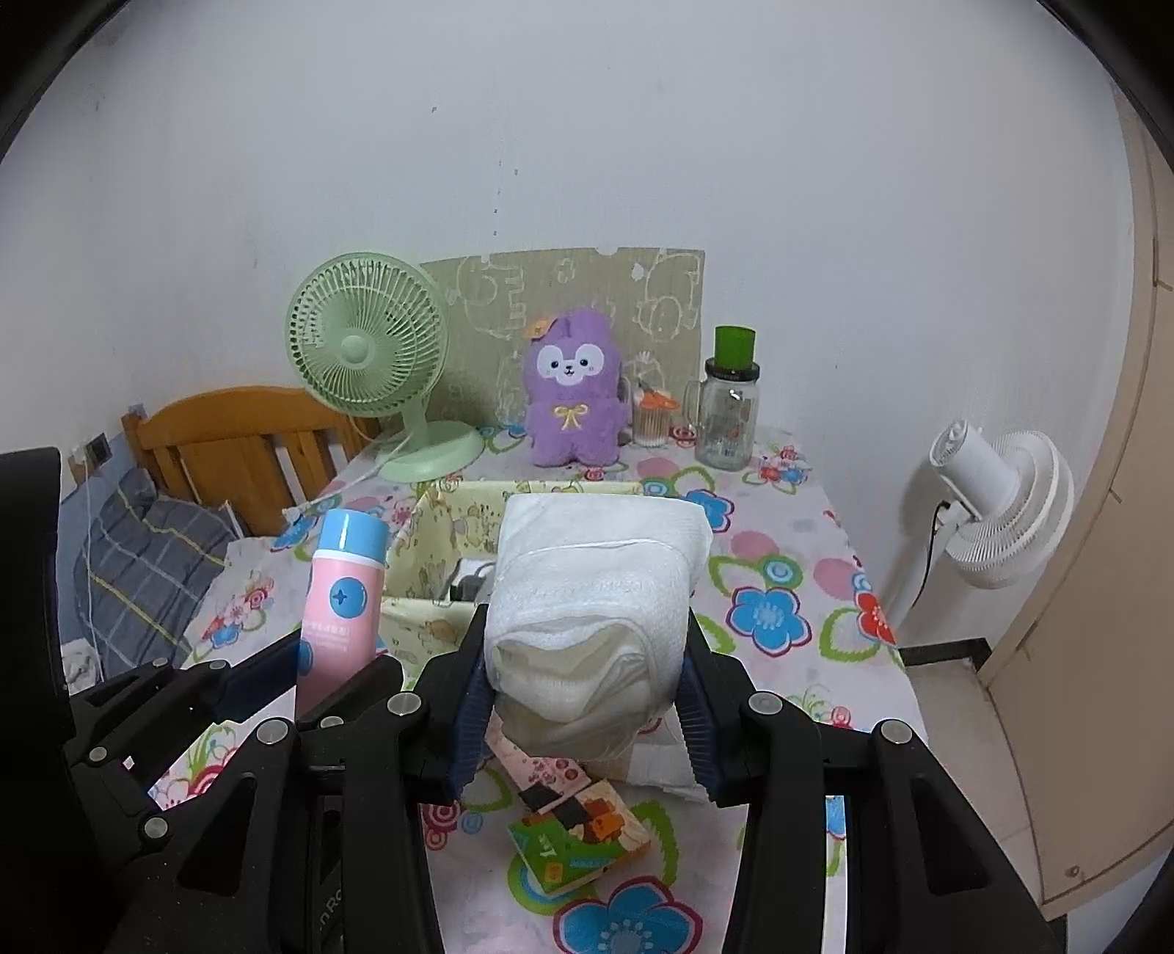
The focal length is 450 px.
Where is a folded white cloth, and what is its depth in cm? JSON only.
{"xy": [594, 601], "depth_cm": 9.6}
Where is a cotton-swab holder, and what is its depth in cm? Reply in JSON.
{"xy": [652, 422], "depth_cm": 63.5}
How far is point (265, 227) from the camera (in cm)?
55.3
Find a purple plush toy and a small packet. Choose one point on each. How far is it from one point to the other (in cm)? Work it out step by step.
Purple plush toy: pixel (577, 400), depth ≈ 58.3 cm
Small packet: pixel (579, 837), depth ≈ 21.1 cm
Gap in the image plane ≈ 33.0 cm
Depth gap = 58.3 − 21.1 = 37.2 cm
Total distance = √(gap in the image plane² + depth gap²) = √(33.0² + 37.2²) = 49.7 cm
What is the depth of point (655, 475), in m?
0.588
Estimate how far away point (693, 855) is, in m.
0.214
